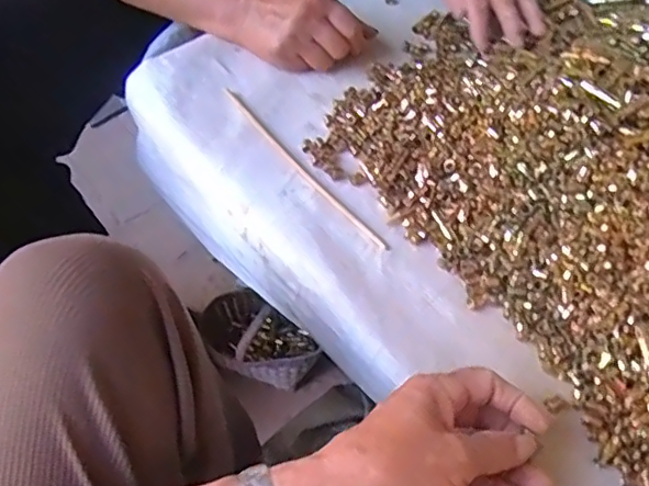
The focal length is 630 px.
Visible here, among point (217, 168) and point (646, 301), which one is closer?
point (646, 301)

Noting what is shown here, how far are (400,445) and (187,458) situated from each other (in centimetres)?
13.5

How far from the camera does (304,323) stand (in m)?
0.495

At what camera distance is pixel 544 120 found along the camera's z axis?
512 millimetres

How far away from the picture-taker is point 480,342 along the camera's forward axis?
44.6 cm

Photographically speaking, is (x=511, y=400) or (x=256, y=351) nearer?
(x=511, y=400)

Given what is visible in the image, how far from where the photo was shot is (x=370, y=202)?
51.5 centimetres

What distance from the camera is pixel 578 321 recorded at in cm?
45.0

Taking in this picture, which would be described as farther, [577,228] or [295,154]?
[295,154]

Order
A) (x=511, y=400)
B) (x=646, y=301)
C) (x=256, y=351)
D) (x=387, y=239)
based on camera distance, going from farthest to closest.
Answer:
(x=256, y=351), (x=387, y=239), (x=646, y=301), (x=511, y=400)

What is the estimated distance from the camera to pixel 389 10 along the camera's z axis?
673 mm

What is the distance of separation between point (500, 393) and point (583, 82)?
0.297 meters

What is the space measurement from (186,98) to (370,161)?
181mm

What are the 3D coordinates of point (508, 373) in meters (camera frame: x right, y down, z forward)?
(0.126, 0.089, 0.433)

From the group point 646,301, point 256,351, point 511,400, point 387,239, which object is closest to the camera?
point 511,400

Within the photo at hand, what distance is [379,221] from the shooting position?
504 mm

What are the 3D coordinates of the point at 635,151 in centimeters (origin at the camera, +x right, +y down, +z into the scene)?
(23.9, -7.0, 48.4)

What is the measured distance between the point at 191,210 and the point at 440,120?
0.767 ft

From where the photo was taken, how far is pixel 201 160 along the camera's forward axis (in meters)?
0.543

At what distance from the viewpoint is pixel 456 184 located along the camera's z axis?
1.663 ft

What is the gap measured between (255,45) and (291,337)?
43.0cm

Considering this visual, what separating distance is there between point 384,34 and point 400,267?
0.937 ft

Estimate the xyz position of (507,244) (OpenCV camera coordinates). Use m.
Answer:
(0.139, 0.001, 0.479)
